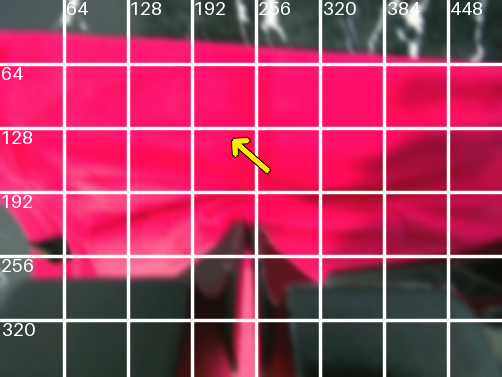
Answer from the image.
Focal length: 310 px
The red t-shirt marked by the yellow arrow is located 1.7 inches from the end effector's fingertips.
